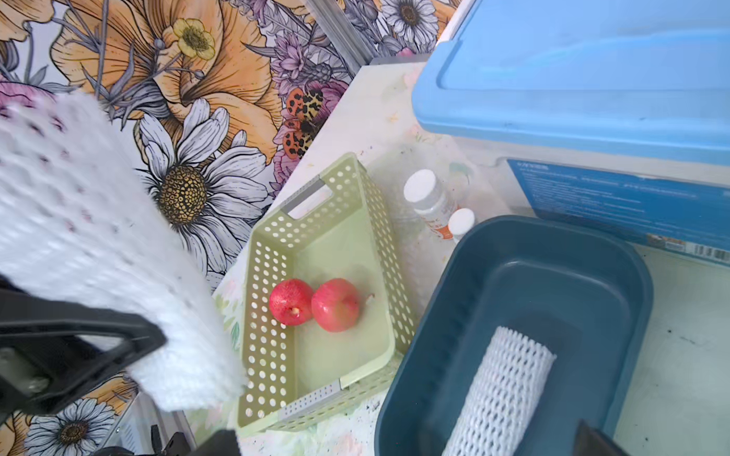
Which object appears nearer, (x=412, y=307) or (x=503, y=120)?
(x=503, y=120)

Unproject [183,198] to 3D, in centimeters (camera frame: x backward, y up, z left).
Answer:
(-69.6, 4.8, 32.7)

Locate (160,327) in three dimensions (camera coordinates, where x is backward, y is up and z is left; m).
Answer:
(-0.174, -0.044, 0.093)

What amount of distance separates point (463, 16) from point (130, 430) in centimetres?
80.0

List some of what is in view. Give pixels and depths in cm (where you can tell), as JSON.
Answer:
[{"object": "loose foam net", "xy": [492, 425]}, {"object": "pale green perforated basket", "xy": [267, 350], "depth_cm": 46.1}]

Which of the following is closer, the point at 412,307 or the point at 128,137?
the point at 412,307

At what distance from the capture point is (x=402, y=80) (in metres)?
0.668

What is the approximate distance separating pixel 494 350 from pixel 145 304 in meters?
0.253

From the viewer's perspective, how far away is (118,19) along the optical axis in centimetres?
59.3

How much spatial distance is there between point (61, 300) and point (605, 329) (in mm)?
359

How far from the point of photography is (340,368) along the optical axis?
43.5 cm

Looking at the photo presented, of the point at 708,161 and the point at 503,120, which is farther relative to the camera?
the point at 503,120

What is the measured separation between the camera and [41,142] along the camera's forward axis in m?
0.138

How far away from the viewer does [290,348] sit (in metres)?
0.492

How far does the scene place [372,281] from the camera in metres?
0.470

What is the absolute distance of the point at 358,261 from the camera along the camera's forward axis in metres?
0.506

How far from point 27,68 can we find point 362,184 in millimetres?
491

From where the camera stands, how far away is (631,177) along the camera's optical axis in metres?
0.215
